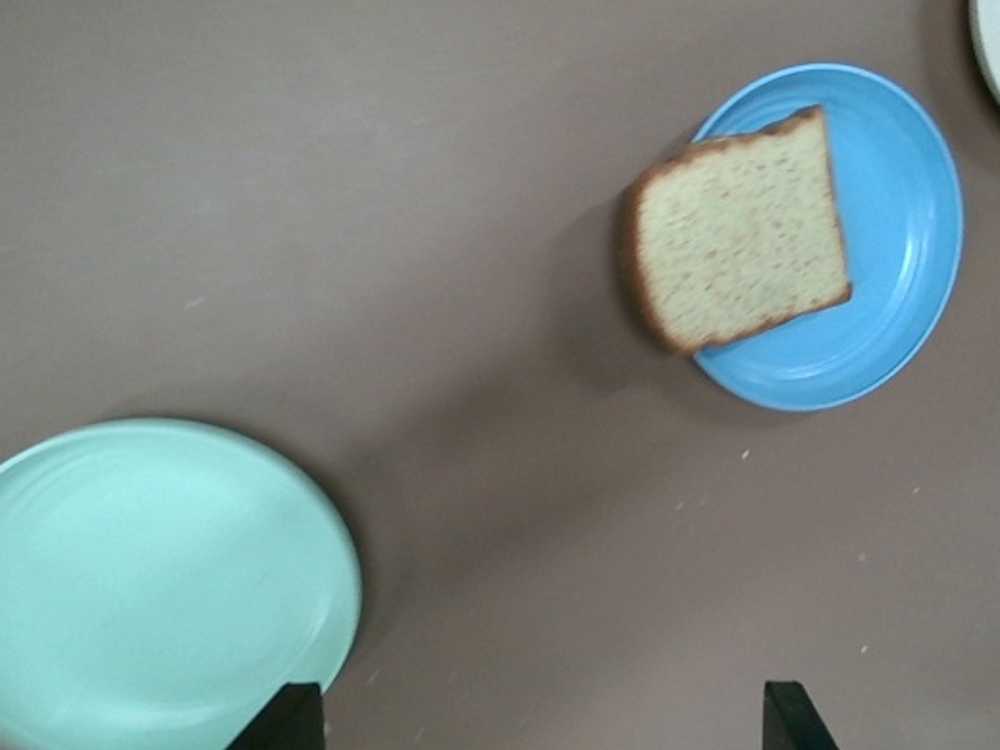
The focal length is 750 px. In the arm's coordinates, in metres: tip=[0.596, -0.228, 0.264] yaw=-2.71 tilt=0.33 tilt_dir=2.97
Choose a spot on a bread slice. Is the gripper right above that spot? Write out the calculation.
Bread slice: at (735, 241)
Going straight down, the gripper lands at: (443, 399)
Gap right in the picture ≈ 0.160 m
Gap up in the picture ≈ 0.085 m
Picture right, in the arm's axes = (cos(yaw), sin(yaw)) = (cos(-2.71), sin(-2.71)) = (-0.908, -0.418)
Picture up, in the arm's axes = (-sin(yaw), cos(yaw)) = (0.418, -0.908)
Move = gap right · picture right + gap up · picture up = 0.160 · (-0.908, -0.418) + 0.085 · (0.418, -0.908) = (-0.110, -0.144) m
Goal = tip + move = (0.596, -0.228) + (-0.110, -0.144) = (0.486, -0.372) m
Distance to move = √((-0.110)² + (-0.144)²) = 0.181 m
Lined up (within 0.02 m)? 0.181 ≥ 0.02, so no
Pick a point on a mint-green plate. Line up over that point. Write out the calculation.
Mint-green plate: at (166, 575)
Going straight down, the gripper lands at: (443, 399)
Gap right in the picture ≈ -0.154 m
Gap up in the picture ≈ -0.083 m
Picture right, in the arm's axes = (cos(yaw), sin(yaw)) = (cos(-2.71), sin(-2.71)) = (-0.908, -0.418)
Picture up, in the arm's axes = (-sin(yaw), cos(yaw)) = (0.418, -0.908)
Move = gap right · picture right + gap up · picture up = -0.154 · (-0.908, -0.418) + (-0.083) · (0.418, -0.908) = (0.105, 0.140) m
Goal = tip + move = (0.596, -0.228) + (0.105, 0.140) = (0.701, -0.088) m
Distance to move = √(0.105² + 0.140²) = 0.175 m
Lined up before moving (within 0.02 m)? 0.175 ≥ 0.02, so no
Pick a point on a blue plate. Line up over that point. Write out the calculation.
Blue plate: at (898, 186)
Going straight down, the gripper lands at: (443, 399)
Gap right in the picture ≈ 0.285 m
Gap up in the picture ≈ 0.114 m
Picture right, in the arm's axes = (cos(yaw), sin(yaw)) = (cos(-2.71), sin(-2.71)) = (-0.908, -0.418)
Picture up, in the arm's axes = (-sin(yaw), cos(yaw)) = (0.418, -0.908)
Move = gap right · picture right + gap up · picture up = 0.285 · (-0.908, -0.418) + 0.114 · (0.418, -0.908) = (-0.211, -0.223) m
Goal = tip + move = (0.596, -0.228) + (-0.211, -0.223) = (0.385, -0.451) m
Distance to move = √((-0.211)² + (-0.223)²) = 0.307 m
Lined up before moving (within 0.02 m)? 0.307 ≥ 0.02, so no
